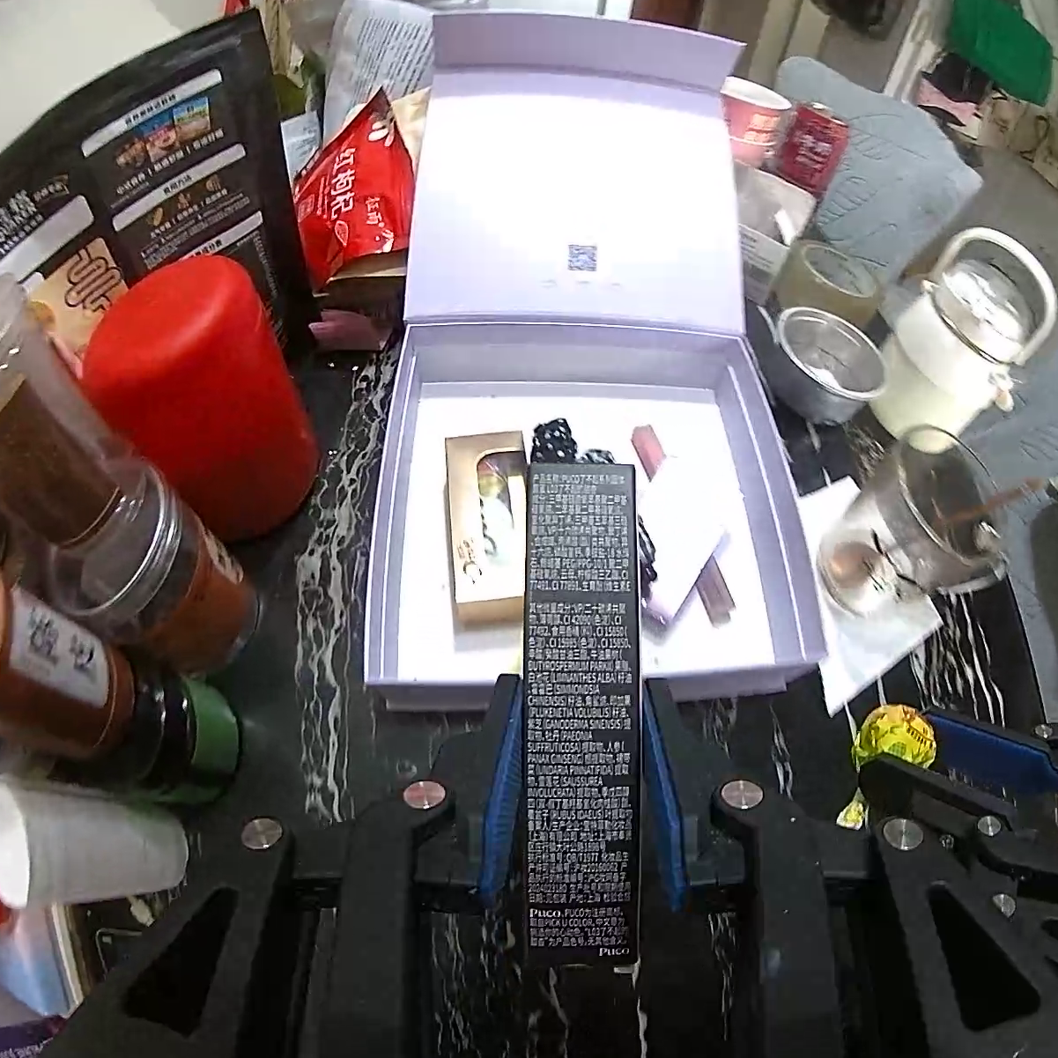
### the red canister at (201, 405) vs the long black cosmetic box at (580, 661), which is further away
red canister

